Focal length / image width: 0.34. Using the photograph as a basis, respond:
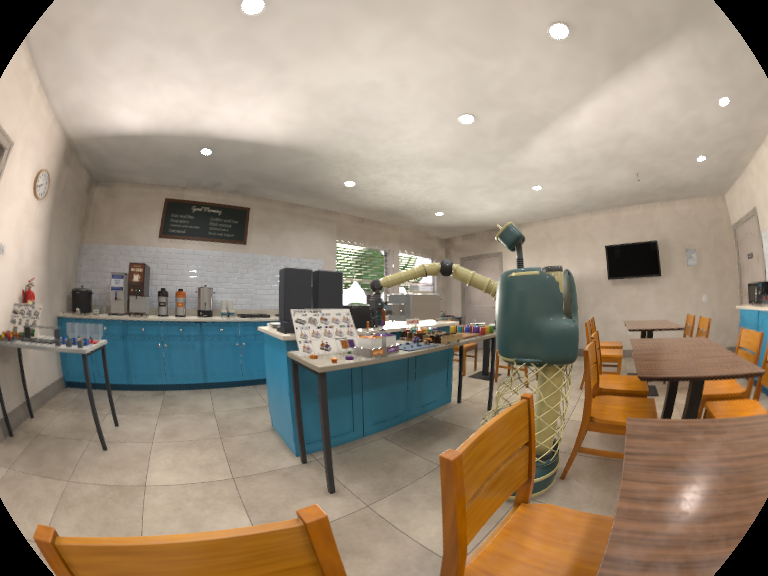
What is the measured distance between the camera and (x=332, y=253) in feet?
15.107

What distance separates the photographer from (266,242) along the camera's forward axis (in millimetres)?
3828

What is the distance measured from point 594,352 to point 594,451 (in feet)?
2.083

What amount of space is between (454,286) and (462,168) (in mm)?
3848

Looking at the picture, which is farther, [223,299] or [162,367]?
[223,299]

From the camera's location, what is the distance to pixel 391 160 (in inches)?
114.01

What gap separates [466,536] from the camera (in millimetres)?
344

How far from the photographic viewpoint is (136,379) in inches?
78.03

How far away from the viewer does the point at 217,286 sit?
3.300 metres

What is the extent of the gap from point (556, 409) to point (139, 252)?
183.22 inches

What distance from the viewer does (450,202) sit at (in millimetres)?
4211

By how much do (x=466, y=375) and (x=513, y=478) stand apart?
337.4 cm

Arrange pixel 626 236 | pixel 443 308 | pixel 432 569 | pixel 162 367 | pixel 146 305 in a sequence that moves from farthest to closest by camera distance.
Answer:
1. pixel 443 308
2. pixel 626 236
3. pixel 146 305
4. pixel 162 367
5. pixel 432 569

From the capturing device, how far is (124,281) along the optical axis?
2.214 m

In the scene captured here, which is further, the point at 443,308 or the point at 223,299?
the point at 443,308

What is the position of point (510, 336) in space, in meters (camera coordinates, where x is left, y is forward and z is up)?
(-0.634, 1.205, -0.243)

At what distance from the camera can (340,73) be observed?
149.6 cm

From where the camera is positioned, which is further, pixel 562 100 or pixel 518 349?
pixel 562 100

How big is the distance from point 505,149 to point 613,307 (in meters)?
3.601

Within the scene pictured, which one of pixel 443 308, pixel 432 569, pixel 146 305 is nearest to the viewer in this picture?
pixel 432 569

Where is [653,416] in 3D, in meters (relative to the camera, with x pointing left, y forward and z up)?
(-1.441, 0.750, -0.687)

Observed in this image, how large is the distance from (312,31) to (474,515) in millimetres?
2318

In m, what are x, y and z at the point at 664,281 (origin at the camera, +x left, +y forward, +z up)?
(-4.917, 2.734, 0.114)
